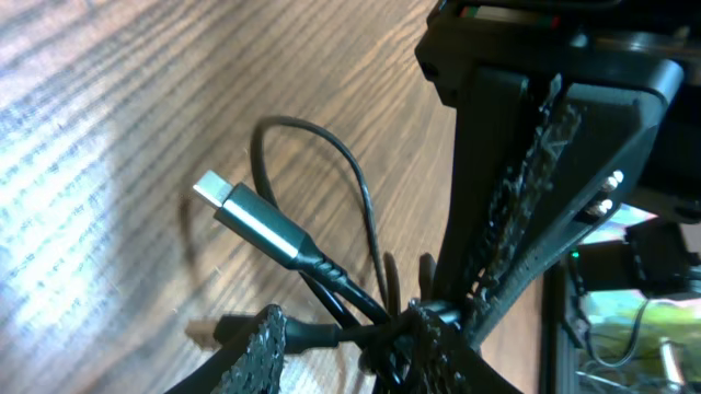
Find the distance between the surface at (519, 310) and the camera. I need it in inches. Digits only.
15.2

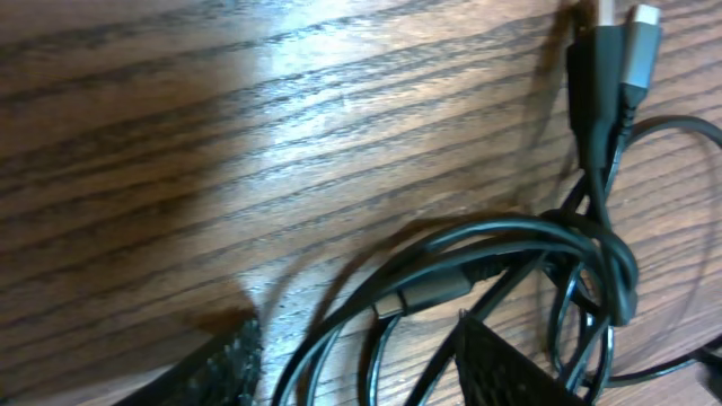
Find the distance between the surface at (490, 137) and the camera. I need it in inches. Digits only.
4.3

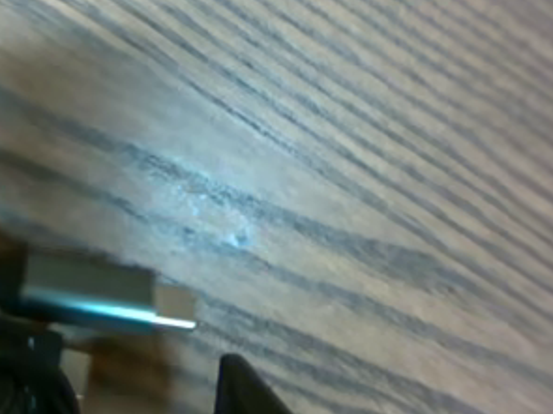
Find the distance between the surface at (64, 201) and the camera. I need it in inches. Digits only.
4.4

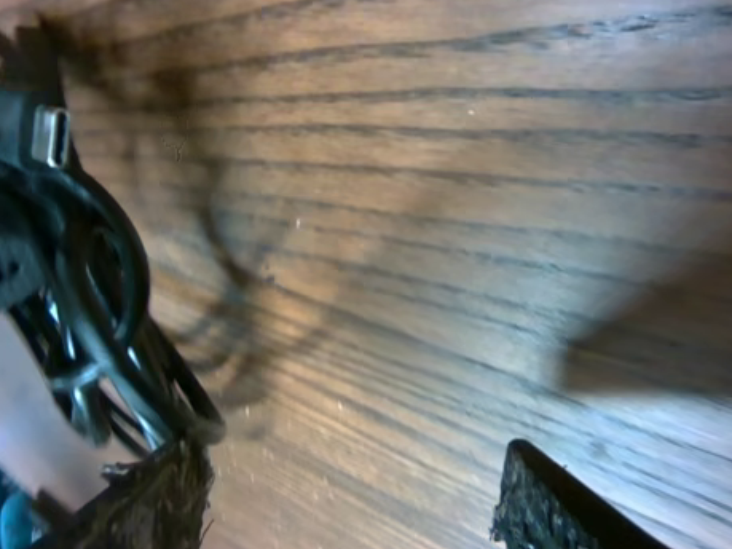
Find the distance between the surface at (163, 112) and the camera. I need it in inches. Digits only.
5.0

